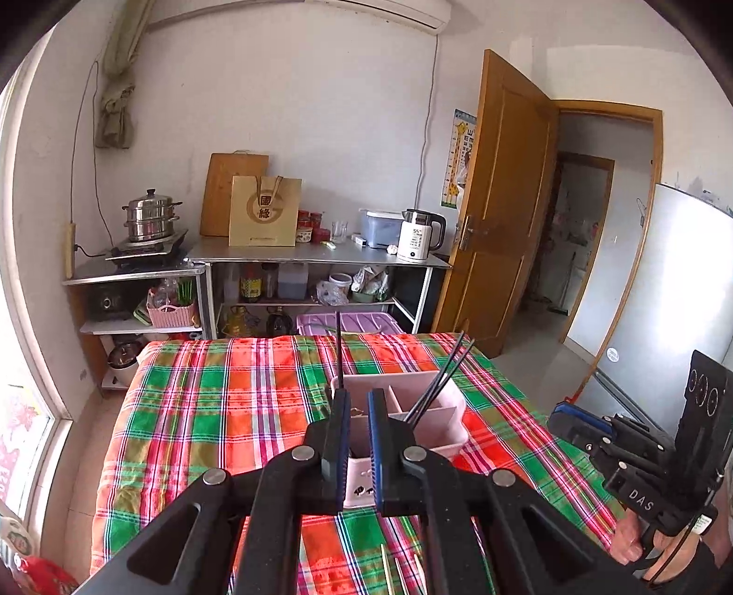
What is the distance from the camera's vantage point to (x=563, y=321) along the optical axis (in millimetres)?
3171

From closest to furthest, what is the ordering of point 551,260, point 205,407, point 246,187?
point 205,407
point 246,187
point 551,260

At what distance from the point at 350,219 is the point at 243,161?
686 mm

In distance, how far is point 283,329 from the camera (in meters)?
1.57

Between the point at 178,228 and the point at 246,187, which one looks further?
the point at 178,228

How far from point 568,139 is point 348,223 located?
278.6cm

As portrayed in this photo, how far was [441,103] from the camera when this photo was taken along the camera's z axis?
4.813 ft

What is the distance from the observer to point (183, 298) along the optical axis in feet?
3.41

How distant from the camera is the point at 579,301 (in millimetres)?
2366

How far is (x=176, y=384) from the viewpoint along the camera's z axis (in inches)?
16.08

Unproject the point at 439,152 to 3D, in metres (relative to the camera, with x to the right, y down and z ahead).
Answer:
(0.461, -0.924, 1.619)

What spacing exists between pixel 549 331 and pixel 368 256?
8.455 ft

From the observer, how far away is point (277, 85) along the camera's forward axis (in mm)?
1167

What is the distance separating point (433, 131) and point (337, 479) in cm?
188.0

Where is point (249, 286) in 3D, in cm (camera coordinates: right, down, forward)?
(-61.1, -6.5, 141.9)

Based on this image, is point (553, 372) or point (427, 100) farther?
point (553, 372)

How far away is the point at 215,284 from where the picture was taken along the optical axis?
1178 mm

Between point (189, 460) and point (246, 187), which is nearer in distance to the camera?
point (189, 460)

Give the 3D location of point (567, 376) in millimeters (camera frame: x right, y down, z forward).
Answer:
(1737, 634, 1965)

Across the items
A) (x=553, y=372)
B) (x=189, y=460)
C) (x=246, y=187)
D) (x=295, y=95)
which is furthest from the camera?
(x=553, y=372)

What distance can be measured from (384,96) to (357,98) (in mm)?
166

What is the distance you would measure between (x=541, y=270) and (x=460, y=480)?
3806 mm

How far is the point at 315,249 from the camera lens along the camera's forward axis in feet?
4.36
